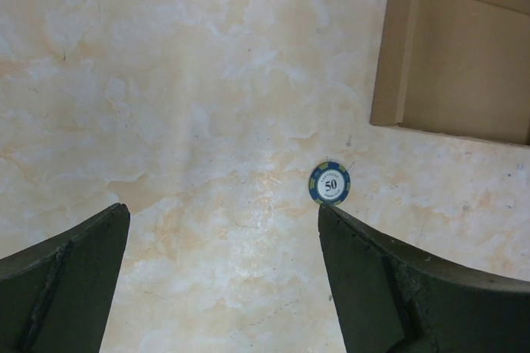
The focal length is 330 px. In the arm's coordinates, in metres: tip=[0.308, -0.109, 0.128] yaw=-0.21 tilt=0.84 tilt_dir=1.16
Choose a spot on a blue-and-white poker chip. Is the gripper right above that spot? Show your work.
Blue-and-white poker chip: at (330, 181)
Spot straight below the gripper: (190, 187)
Offset right in the picture ≈ 0.123 m
Offset up in the picture ≈ 0.004 m
Picture right, in the arm's axes = (cos(yaw), sin(yaw)) = (cos(-0.21), sin(-0.21)) = (0.978, -0.208)
Picture up, in the arm's axes = (-sin(yaw), cos(yaw)) = (0.208, 0.978)
Move = offset right × picture right + offset up × picture up = 0.123 × (0.978, -0.208) + 0.004 × (0.208, 0.978) = (0.121, -0.022) m
New position = tip + move = (0.308, -0.109) + (0.121, -0.022) = (0.429, -0.131) m
Distance to move = √(0.121² + (-0.022)²) = 0.123 m
Lined up (within 0.02 m)? 0.123 ≥ 0.02, so no
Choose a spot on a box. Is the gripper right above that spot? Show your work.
Box: at (458, 74)
Spot straight below the gripper: (190, 187)
Offset right in the picture ≈ 0.257 m
Offset up in the picture ≈ 0.104 m
Picture right, in the arm's axes = (cos(yaw), sin(yaw)) = (cos(-0.21), sin(-0.21)) = (0.978, -0.208)
Picture up, in the arm's axes = (-sin(yaw), cos(yaw)) = (0.208, 0.978)
Move = offset right × picture right + offset up × picture up = 0.257 × (0.978, -0.208) + 0.104 × (0.208, 0.978) = (0.273, 0.048) m
New position = tip + move = (0.308, -0.109) + (0.273, 0.048) = (0.581, -0.061) m
Distance to move = √(0.273² + 0.048²) = 0.277 m
Lined up (within 0.02 m)? 0.277 ≥ 0.02, so no
